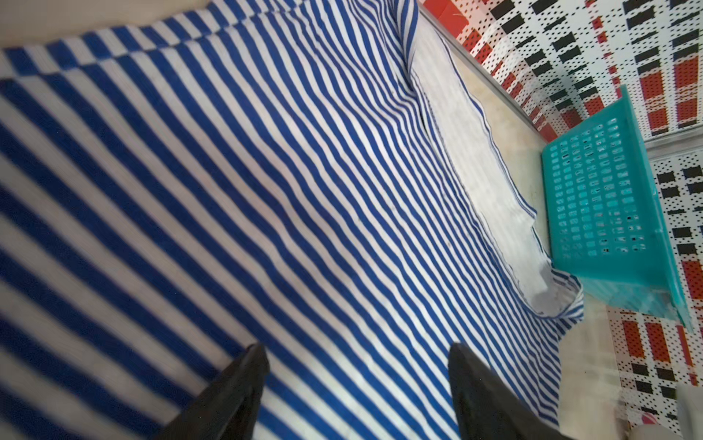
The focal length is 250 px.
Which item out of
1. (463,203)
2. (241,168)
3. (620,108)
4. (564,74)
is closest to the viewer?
(241,168)

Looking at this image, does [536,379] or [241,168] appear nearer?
[241,168]

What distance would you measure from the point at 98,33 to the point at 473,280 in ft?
0.820

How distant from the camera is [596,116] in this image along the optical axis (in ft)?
1.102

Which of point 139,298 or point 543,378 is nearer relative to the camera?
point 139,298

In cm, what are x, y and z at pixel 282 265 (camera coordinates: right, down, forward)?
(-3.2, 2.0, 11.0)

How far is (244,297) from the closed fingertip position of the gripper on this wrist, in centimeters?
4.8

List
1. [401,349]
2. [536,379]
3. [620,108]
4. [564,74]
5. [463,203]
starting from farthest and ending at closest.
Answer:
[564,74] → [620,108] → [536,379] → [463,203] → [401,349]

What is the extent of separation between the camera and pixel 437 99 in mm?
222

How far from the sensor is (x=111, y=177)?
80 mm

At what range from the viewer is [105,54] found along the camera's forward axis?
85mm

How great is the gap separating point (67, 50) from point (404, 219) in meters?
0.162

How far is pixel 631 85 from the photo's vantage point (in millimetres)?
397

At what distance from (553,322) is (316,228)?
0.336 meters

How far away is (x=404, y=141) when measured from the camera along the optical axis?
181 millimetres

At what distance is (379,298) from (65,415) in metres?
0.120

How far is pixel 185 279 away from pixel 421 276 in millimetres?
134

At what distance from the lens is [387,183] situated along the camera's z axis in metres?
0.163

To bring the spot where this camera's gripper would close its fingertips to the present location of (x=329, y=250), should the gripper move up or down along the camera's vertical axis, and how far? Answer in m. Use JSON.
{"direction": "up", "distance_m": 0.035}

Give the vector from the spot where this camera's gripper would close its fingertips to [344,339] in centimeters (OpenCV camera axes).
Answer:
(-0.4, 0.6, 2.7)

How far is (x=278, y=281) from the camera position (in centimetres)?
10.8

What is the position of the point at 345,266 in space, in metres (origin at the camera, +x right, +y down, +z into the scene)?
(-0.004, 0.024, 0.131)

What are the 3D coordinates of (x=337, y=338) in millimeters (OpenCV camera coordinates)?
(-8, 55, 120)

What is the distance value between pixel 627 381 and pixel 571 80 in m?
0.589

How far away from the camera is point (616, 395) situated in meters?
0.441

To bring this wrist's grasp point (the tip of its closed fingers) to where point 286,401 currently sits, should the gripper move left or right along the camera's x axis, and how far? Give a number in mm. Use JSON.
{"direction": "left", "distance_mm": 27}

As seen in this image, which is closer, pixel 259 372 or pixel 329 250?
pixel 259 372
